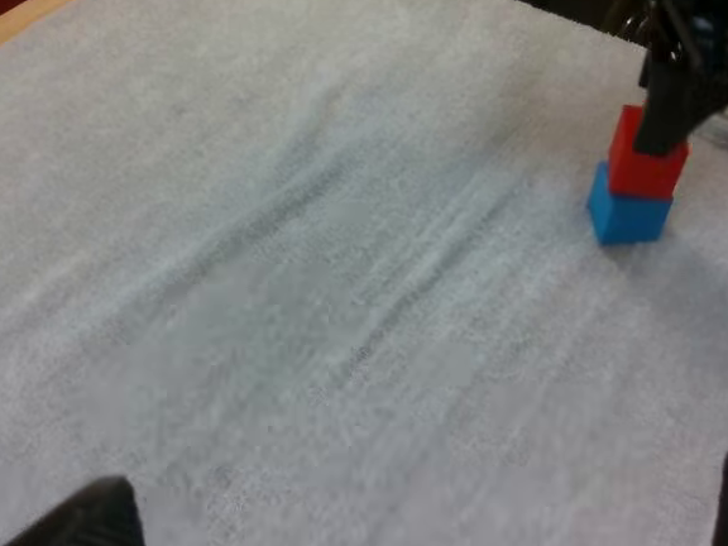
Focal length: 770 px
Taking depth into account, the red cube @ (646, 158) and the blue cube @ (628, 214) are 4.2 cm apart.
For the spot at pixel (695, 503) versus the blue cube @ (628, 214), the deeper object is the blue cube @ (628, 214).
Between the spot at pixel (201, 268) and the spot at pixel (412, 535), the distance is 21.2 cm.
